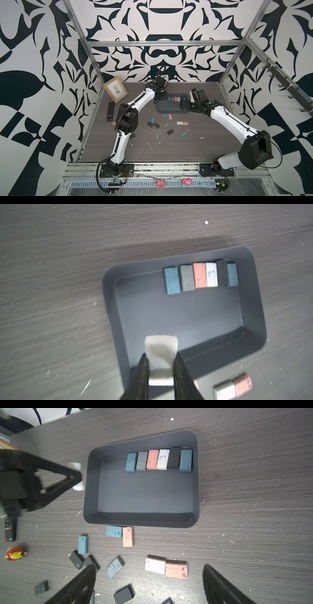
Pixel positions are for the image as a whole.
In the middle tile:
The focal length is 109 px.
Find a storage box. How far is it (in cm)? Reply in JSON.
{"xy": [186, 314], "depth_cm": 21.4}
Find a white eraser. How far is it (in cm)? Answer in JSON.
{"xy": [160, 348], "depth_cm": 8.1}
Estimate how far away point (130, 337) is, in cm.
18.7
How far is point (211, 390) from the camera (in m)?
0.23
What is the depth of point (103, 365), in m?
0.18
